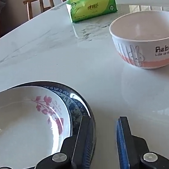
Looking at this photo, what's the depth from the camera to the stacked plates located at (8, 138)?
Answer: Looks like 204 millimeters.
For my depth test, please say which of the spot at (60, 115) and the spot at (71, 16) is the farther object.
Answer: That's the spot at (71, 16).
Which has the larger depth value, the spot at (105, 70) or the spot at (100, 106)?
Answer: The spot at (105, 70).
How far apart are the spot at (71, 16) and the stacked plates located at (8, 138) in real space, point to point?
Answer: Just about 366 millimeters.
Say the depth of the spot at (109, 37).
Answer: Depth: 365 millimeters.
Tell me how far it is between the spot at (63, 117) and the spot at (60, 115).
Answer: It comes to 9 millimeters.
